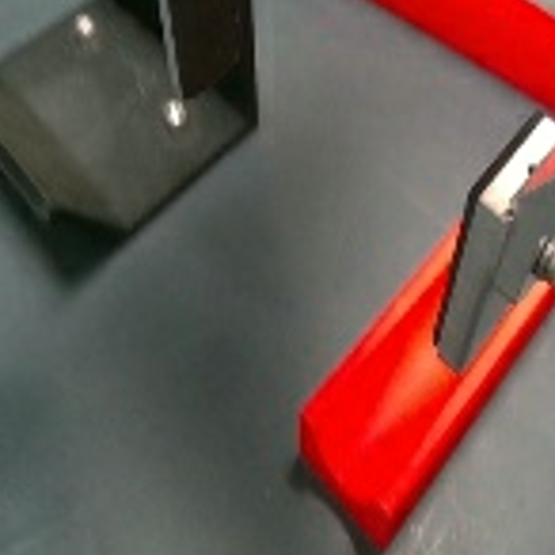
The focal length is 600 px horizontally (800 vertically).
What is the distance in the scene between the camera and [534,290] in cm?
21.1

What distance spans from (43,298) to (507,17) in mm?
231

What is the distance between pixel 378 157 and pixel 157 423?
136 mm

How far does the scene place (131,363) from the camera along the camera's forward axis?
22.7cm

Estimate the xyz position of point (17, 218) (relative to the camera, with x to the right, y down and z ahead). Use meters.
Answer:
(-0.114, -0.019, 0.263)

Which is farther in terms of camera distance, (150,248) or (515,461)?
(150,248)

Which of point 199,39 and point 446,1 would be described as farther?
point 446,1

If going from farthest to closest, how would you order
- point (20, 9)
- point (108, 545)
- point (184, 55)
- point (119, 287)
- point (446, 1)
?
1. point (20, 9)
2. point (446, 1)
3. point (119, 287)
4. point (108, 545)
5. point (184, 55)

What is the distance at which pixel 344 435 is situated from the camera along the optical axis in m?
0.19

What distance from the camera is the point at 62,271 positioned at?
249 mm

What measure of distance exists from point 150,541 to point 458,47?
23.6 cm

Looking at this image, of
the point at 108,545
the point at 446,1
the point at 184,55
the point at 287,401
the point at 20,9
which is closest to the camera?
the point at 184,55

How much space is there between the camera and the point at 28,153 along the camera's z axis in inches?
9.51

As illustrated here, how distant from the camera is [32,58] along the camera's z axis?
0.31m

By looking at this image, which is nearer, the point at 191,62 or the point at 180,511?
the point at 191,62

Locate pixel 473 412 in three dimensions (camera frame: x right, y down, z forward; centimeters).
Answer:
(6.6, 3.4, 19.7)

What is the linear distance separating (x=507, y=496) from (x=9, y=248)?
21.1cm

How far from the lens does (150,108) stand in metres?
0.29

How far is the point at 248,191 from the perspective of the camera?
267 millimetres

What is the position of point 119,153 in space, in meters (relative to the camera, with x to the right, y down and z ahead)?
(-0.071, -0.042, 0.271)

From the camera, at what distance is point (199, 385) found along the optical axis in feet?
0.73

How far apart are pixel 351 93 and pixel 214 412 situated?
0.15 metres

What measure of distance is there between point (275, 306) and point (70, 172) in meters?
0.10
